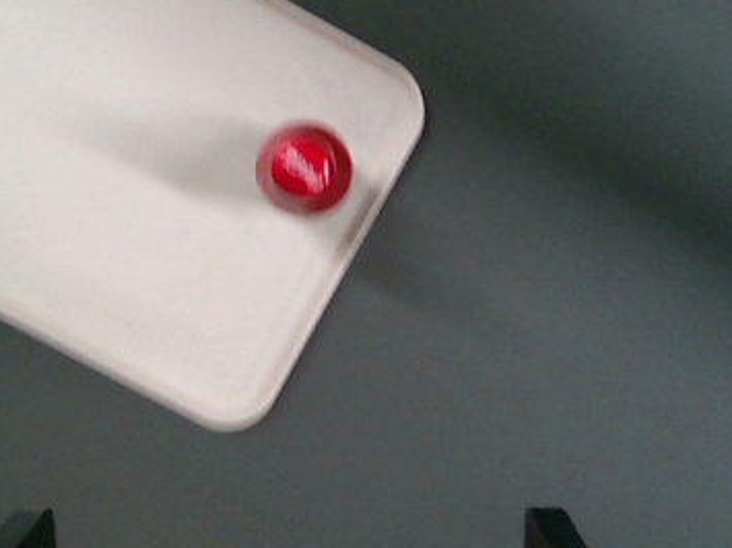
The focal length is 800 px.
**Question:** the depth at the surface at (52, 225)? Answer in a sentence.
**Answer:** Along the camera's viewing axis, the surface at (52, 225) is 51.1 cm out.

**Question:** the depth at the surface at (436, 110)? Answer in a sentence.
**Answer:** Along the camera's viewing axis, the surface at (436, 110) is 52.8 cm out.

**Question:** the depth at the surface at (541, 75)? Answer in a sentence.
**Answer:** Along the camera's viewing axis, the surface at (541, 75) is 53.2 cm out.

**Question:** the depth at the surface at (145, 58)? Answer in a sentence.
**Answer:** Along the camera's viewing axis, the surface at (145, 58) is 50.6 cm out.

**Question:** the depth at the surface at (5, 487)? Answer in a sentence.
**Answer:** Along the camera's viewing axis, the surface at (5, 487) is 52.8 cm out.

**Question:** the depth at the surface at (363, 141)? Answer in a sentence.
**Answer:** Along the camera's viewing axis, the surface at (363, 141) is 52.5 cm out.

